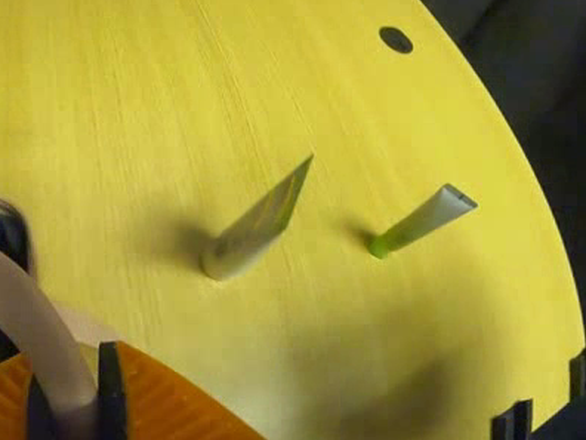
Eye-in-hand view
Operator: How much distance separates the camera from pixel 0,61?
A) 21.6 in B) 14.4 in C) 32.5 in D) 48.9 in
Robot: B)
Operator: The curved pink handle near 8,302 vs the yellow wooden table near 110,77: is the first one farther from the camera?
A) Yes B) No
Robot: B)
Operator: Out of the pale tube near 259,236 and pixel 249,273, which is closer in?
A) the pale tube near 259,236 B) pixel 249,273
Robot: A)
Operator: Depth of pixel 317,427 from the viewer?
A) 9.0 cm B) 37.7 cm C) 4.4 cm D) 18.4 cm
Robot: B)
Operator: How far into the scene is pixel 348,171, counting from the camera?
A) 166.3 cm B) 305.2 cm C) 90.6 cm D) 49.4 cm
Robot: D)
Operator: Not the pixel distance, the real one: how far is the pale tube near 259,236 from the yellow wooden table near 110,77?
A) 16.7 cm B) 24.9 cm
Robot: B)
